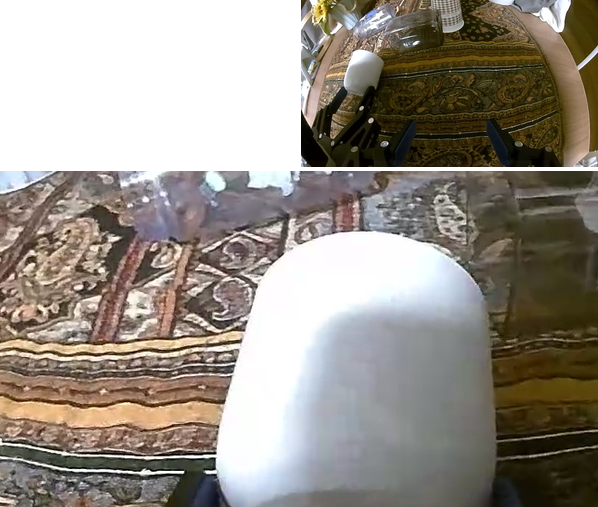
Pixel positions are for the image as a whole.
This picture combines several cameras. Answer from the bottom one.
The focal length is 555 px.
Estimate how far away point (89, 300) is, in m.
0.249
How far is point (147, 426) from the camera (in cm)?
18.6
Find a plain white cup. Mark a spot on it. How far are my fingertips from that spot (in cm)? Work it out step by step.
Where the fingertips would meet: at (353, 480), depth: about 13.1 cm
Plain white cup: at (357, 398), depth: about 10.7 cm
Forward = object depth - fingertip depth = 10.7 - 13.1 = -2.4 cm
Right of the fingertips: about 0.1 cm
Down from the fingertips: about -2.3 cm
Distance = sqrt(forward^2 + right^2 + down^2) = sqrt((-2.4)^2 + 0.1^2 + (-2.3)^2) = 3.3 cm
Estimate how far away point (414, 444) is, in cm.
10.4
